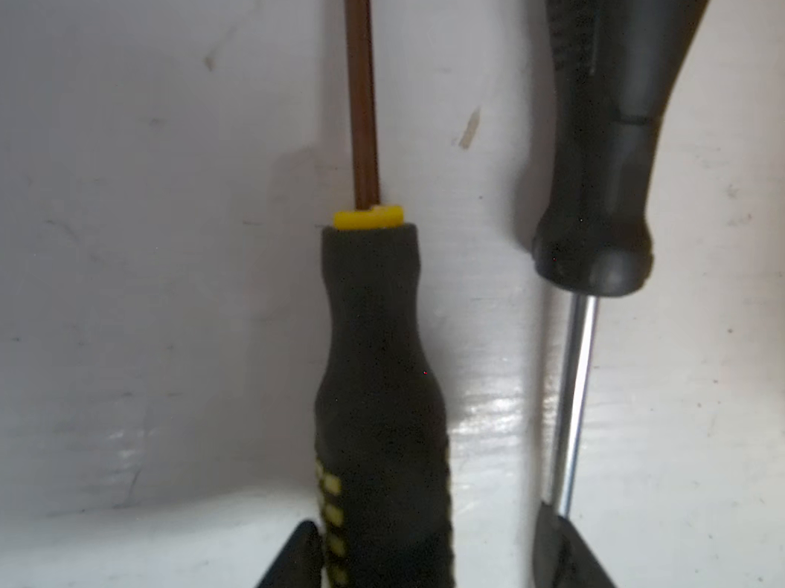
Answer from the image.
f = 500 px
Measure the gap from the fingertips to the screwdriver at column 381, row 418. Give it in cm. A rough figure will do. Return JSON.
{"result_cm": 3}
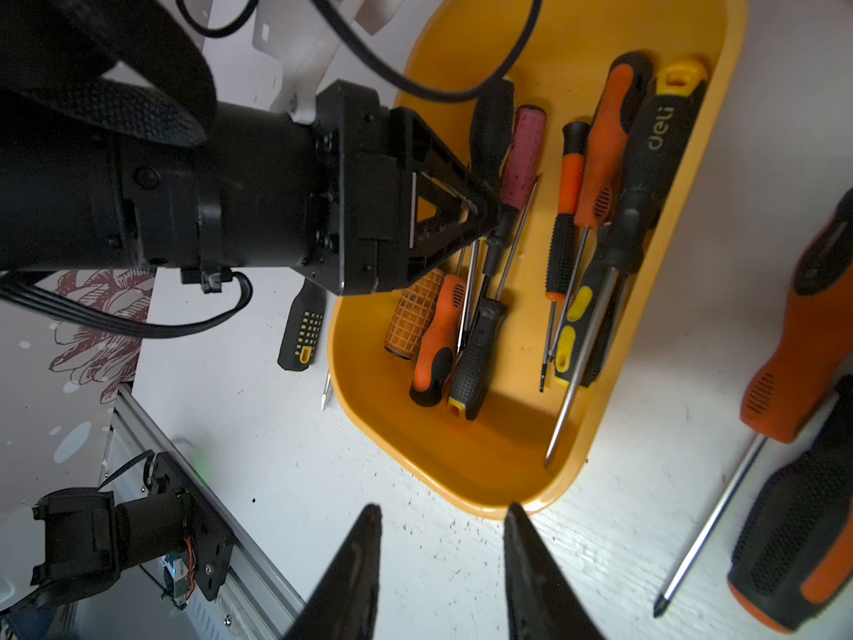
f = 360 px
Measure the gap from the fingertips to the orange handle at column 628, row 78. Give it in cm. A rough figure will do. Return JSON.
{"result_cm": 21}
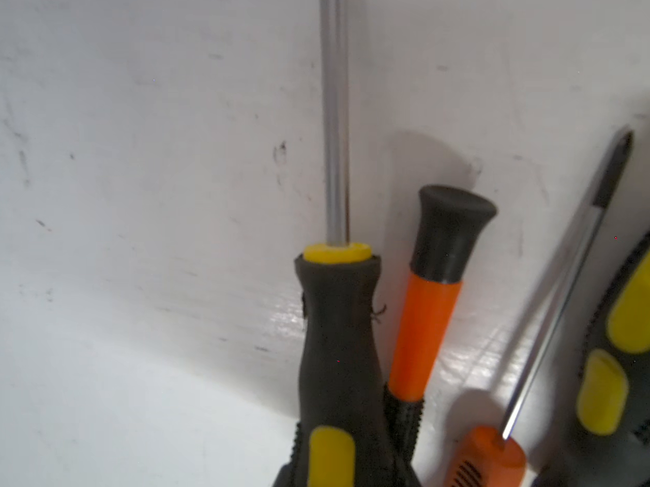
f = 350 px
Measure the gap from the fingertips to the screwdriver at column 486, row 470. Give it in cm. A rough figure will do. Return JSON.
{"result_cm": 4}
